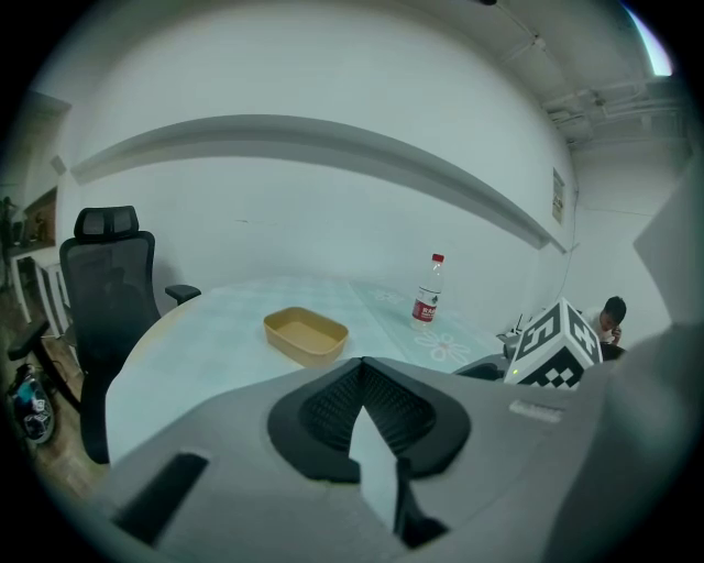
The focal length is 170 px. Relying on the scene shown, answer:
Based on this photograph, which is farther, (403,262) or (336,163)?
(403,262)

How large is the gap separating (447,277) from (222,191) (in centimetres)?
145.0

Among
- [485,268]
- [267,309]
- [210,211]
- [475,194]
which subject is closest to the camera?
[267,309]

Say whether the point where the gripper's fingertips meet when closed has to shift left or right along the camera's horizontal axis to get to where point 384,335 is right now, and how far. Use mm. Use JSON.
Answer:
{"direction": "right", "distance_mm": 69}

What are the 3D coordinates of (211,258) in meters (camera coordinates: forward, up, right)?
(0.746, 0.114, -0.785)

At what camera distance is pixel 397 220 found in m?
0.892

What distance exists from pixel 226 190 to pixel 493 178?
1559 mm

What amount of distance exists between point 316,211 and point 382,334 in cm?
67.9

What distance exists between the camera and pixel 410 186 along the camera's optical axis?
2.804ft

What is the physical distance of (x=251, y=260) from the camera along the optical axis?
0.795 m

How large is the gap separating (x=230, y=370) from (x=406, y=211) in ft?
3.268

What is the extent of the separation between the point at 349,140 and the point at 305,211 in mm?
440

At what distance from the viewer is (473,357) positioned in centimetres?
34.9

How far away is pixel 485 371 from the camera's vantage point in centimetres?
17.8

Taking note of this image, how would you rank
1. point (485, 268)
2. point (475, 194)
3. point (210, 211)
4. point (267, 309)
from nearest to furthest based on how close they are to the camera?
point (267, 309)
point (210, 211)
point (475, 194)
point (485, 268)

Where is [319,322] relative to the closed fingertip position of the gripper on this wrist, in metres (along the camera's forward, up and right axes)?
(0.265, -0.047, -0.089)

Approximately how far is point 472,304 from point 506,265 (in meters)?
0.510

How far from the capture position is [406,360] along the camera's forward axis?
33.1 centimetres

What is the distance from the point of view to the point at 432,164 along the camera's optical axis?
77.3 cm

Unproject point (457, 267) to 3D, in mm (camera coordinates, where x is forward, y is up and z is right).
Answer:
(1054, 83, 717)

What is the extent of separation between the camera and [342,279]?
34.09 inches

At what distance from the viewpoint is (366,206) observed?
2.761 ft

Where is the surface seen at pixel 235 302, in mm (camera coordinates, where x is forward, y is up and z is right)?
(425, -69, -348)

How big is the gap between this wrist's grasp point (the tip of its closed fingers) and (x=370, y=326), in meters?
0.354

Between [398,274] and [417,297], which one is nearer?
[417,297]

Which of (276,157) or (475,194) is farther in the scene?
(475,194)

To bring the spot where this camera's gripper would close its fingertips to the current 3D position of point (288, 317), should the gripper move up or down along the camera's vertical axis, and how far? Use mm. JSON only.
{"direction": "down", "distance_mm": 37}
